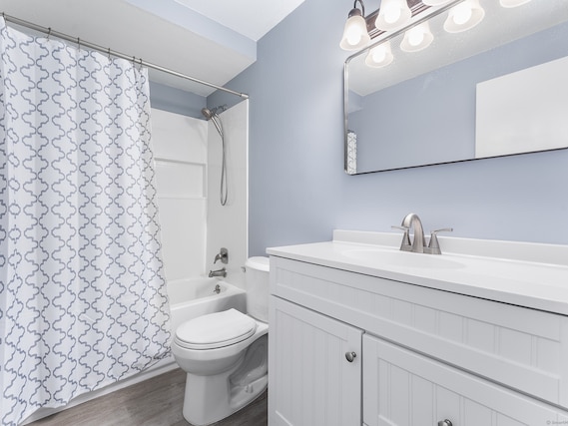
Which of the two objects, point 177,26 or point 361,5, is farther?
point 177,26

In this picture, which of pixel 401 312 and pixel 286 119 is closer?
pixel 401 312

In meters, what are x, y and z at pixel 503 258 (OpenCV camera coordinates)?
(0.76, 0.16, 0.93)

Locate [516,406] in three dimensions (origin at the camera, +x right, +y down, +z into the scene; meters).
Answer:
(0.47, 0.39, 0.54)

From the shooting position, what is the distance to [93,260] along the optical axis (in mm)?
1446

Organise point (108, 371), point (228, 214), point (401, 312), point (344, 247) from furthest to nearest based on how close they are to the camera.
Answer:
1. point (228, 214)
2. point (108, 371)
3. point (344, 247)
4. point (401, 312)

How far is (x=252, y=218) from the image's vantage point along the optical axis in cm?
211

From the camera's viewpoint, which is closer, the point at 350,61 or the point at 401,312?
the point at 401,312

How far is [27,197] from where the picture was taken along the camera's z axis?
1.27 metres

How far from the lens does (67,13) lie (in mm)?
1525

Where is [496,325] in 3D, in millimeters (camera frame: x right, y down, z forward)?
(452, 240, 568)

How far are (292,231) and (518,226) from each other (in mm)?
1110

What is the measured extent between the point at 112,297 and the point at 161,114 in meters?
1.61

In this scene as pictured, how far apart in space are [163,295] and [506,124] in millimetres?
1908

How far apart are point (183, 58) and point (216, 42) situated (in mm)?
366

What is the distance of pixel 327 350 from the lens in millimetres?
918

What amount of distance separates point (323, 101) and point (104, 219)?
4.71ft

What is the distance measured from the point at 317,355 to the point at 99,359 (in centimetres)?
132

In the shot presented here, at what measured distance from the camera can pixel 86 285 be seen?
4.72 feet

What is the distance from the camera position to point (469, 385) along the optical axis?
0.60 m

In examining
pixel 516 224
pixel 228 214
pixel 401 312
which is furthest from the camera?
pixel 228 214

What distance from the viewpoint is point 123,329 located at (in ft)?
5.03

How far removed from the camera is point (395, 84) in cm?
125
